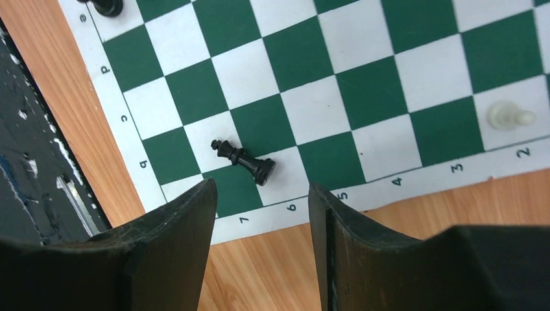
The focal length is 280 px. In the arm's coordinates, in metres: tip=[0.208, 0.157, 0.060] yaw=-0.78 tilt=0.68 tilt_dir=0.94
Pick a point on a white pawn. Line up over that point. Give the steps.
White pawn: pixel (506, 116)
Spot straight below the gripper: (270, 169)
Gap right in the picture ≈ 0.142 m
Gap up in the picture ≈ 0.035 m
Picture right, in the arm's axes = (cos(yaw), sin(yaw)) = (cos(-0.78), sin(-0.78)) = (0.711, -0.703)
Picture up, in the arm's axes = (-sin(yaw), cos(yaw)) = (0.703, 0.711)
Move = gap right × picture right + gap up × picture up = 0.142 × (0.711, -0.703) + 0.035 × (0.703, 0.711) = (0.126, -0.075) m
Target = tip + move = (0.208, 0.157) + (0.126, -0.075) = (0.334, 0.082) m
Length of the move = √(0.126² + (-0.075)²) = 0.147 m
Lined up before moving (within 0.02 m)? 0.147 ≥ 0.02, so no
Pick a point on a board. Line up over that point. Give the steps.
Board: pixel (350, 87)
Spot straight below the gripper: (270, 169)
Gap right in the picture ≈ 0.050 m
Gap up in the picture ≈ 0.053 m
Picture right, in the arm's axes = (cos(yaw), sin(yaw)) = (cos(-0.78), sin(-0.78)) = (0.711, -0.703)
Picture up, in the arm's axes = (-sin(yaw), cos(yaw)) = (0.703, 0.711)
Move = gap right × picture right + gap up × picture up = 0.050 × (0.711, -0.703) + 0.053 × (0.703, 0.711) = (0.073, 0.003) m
Target = tip + move = (0.208, 0.157) + (0.073, 0.003) = (0.281, 0.160) m
Length of the move = √(0.073² + 0.003²) = 0.073 m
Lined up before moving (within 0.02 m)? 0.073 ≥ 0.02, so no
